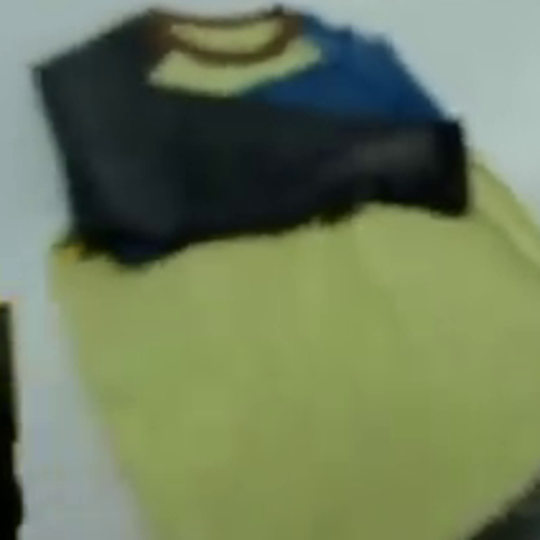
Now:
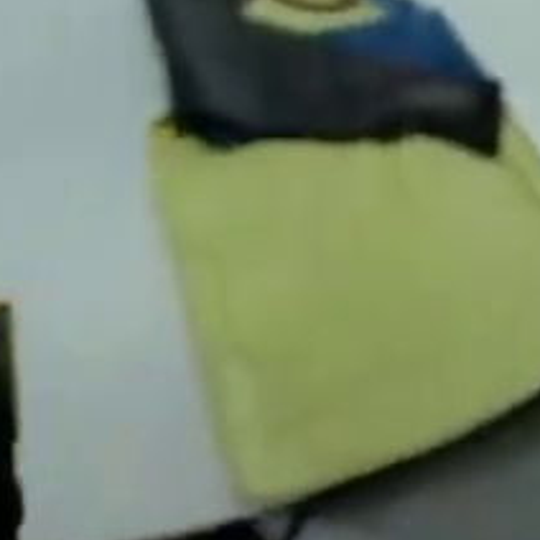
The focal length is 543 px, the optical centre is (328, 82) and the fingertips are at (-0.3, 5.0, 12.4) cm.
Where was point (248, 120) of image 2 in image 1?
[164, 230]
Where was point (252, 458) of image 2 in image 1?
out of view
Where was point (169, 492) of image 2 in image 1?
out of view
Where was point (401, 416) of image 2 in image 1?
out of view
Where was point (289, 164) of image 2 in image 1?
[221, 268]
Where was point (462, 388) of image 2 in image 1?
[449, 502]
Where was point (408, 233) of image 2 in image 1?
[371, 332]
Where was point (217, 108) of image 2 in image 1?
[126, 219]
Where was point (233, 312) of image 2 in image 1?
[172, 464]
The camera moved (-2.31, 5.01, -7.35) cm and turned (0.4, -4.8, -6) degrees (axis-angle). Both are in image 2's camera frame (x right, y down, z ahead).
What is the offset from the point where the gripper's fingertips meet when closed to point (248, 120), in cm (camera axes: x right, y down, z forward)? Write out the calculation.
In image 1: (164, 230)
Lens distortion: large, but it has little effect on this depth
Without the rotation = (164, 230) rotated by (-0.4, 4.8, 6) degrees = (198, 215)
Parallax in y = 215 − 120 = 95 px
Pixels from centre = 215 − 82 = 133 px
Depth = (focal length × move down − pixels from centre × move ahead) ÷ parallax = (543 × 5.01 − 133 × (-7.35)) ÷ 95 = (2720.43 − (-977.55)) ÷ 95 = 3697.98 ÷ 95 = 38.9 cm
Right of the camera = (x − centre x) × depth ÷ focal length = (248 − 328) × 38.9 ÷ 543 = -5.7 cm
Down from the camera = (y − centre y) × depth ÷ focal length = (120 − 82) × 38.9 ÷ 543 = 2.7 cm
Offset = (right, down, depth) − fingertips = (-5.7, 2.7, 38.9) − (-0.3, 5.0, 12.4) = (-5.4, -2.3, 26.5) cm
Between the fingers? no
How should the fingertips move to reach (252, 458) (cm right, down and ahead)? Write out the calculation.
In image 1: out of view, so can't triangulate
Depth by eye ≈ 23.1 cm
Right of the camera ≈ -3.9 cm
Down from the camera ≈ 19.6 cm
Offset = (right, down, depth) − fingertips = (-3.9, 19.6, 23.1) − (-0.3, 5.0, 12.4) = (-3.6, 14.6, 10.7) cm
Between the fingers? no
